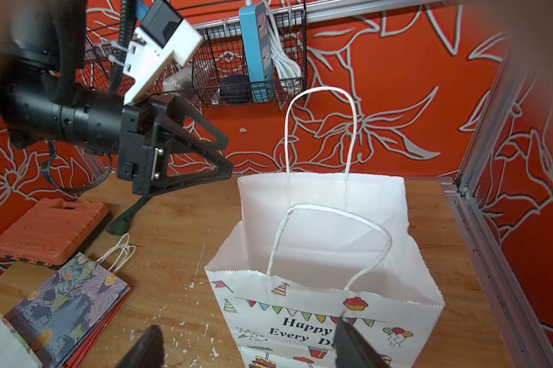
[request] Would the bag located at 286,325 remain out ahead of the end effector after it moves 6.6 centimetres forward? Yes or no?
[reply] Yes
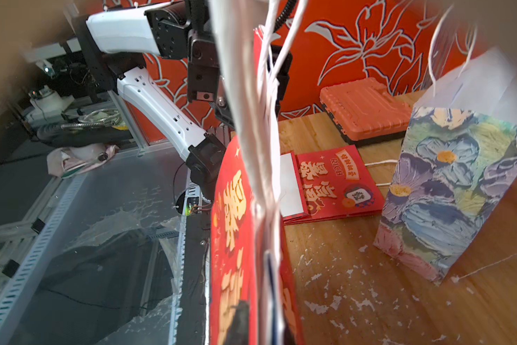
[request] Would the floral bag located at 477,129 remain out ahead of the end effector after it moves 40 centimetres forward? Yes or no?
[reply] No
